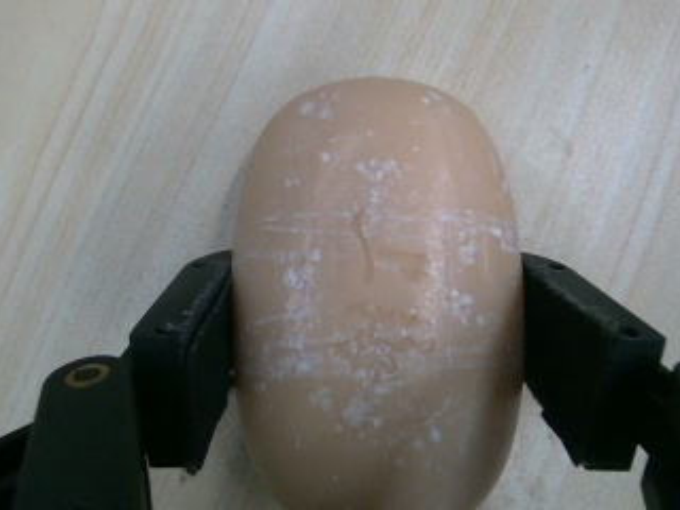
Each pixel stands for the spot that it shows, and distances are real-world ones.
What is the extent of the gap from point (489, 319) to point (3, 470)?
0.074 metres

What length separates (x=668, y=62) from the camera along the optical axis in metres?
0.116

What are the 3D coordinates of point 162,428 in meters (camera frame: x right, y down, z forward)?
(-0.026, 0.026, 0.068)

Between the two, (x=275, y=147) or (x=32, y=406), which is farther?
(x=32, y=406)

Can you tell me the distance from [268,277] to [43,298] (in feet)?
0.231

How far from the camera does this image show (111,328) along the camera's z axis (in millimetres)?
110

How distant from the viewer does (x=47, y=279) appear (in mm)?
112

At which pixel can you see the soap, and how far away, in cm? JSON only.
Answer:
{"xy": [375, 287], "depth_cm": 7.2}

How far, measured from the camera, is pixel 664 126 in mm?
115

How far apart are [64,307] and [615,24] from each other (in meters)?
0.155

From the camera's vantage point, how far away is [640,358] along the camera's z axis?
67 millimetres

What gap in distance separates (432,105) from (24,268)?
10.3 cm

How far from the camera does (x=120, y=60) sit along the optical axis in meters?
0.117

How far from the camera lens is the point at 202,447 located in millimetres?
72

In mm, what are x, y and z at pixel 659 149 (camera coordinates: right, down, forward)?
(79, -26, 114)

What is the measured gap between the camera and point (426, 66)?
11.6 centimetres

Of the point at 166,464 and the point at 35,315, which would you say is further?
the point at 35,315
